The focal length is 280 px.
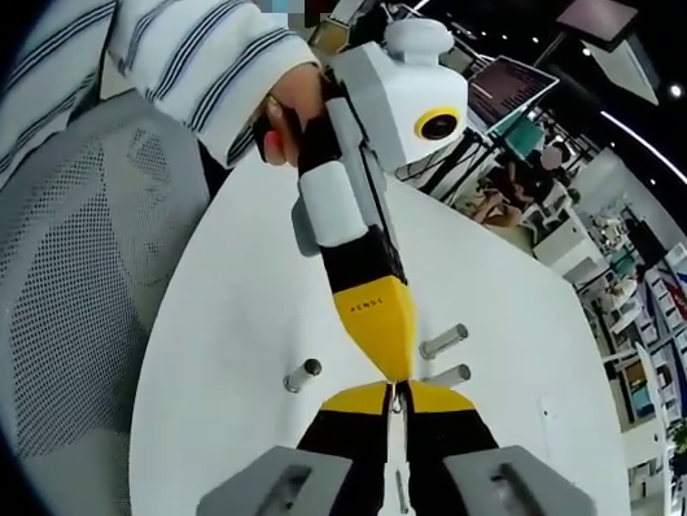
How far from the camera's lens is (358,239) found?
0.105 m

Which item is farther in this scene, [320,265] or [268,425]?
[320,265]

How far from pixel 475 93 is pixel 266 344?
31.42 inches

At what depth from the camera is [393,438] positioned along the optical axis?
23.1 centimetres

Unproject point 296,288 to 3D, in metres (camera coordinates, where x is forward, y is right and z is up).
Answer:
(0.299, -0.052, -0.033)

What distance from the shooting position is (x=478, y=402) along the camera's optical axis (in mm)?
301

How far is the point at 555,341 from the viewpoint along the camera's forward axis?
1.620ft

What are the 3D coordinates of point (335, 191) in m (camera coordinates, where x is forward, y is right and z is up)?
(0.103, -0.004, 0.025)

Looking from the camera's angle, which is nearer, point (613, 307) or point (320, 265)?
point (320, 265)

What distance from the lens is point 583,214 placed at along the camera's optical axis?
3.665 meters

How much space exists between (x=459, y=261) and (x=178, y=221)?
0.464m

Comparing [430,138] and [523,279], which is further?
[523,279]

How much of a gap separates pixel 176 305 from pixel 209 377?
0.245 feet

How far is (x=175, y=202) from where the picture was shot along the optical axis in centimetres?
26.3

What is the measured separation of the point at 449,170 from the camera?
2.621ft

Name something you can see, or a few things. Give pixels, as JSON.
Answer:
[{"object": "thin cotter pin", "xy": [395, 403]}]

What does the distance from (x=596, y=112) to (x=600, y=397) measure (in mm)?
1748

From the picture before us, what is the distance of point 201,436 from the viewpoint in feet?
0.547
